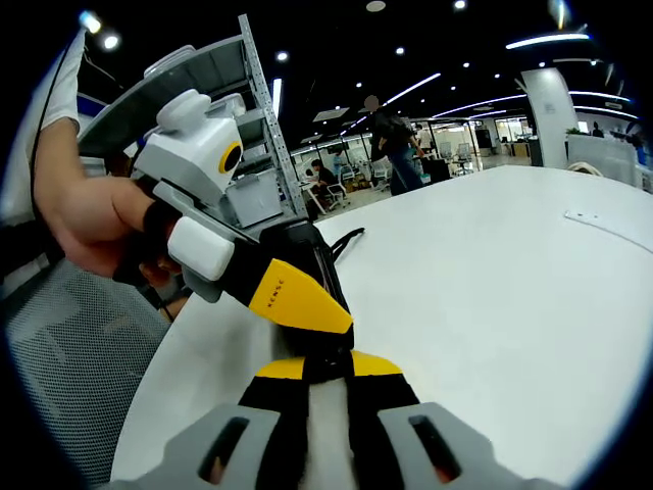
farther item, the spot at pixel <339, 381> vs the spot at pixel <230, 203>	the spot at pixel <230, 203>
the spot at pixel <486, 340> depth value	4 inches
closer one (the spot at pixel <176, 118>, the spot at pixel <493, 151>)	the spot at pixel <176, 118>
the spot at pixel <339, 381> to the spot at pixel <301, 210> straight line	36 inches
